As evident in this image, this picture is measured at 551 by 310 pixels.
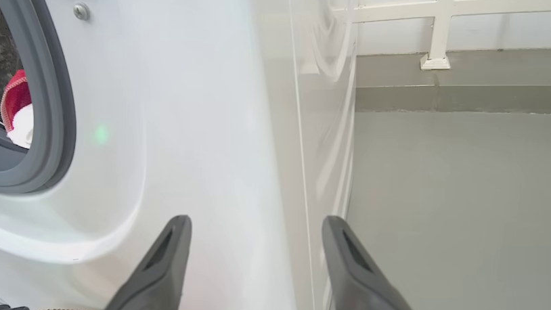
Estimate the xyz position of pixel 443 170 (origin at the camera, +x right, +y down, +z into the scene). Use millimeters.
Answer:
(329, 31, 681)

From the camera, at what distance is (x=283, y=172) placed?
17.3 centimetres

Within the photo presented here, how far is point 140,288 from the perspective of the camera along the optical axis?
7.0 centimetres

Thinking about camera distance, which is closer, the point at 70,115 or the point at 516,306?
the point at 70,115

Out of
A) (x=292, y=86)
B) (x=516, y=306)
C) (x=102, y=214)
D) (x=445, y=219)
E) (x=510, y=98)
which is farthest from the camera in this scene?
(x=510, y=98)

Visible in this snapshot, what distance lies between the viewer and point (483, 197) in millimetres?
608

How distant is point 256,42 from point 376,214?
524mm

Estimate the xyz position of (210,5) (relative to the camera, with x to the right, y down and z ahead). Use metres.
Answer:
(-0.025, -0.056, 0.124)

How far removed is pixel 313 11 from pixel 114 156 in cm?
15.8

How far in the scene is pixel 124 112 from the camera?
0.190m

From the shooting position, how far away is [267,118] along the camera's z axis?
0.485 feet

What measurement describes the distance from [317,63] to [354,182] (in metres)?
0.478

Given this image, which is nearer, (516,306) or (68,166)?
(68,166)

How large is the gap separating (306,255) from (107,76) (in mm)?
177

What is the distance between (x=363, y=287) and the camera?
0.073m

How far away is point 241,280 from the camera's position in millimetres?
228

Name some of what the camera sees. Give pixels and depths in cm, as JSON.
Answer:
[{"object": "big white washing machine", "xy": [220, 130], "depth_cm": 15.7}, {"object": "white railing", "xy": [443, 3], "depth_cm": 79.2}, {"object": "low grey step", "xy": [490, 97], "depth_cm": 85.2}, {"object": "smooth grey floor", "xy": [490, 233], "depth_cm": 54.1}]

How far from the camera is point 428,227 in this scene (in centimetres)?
56.4
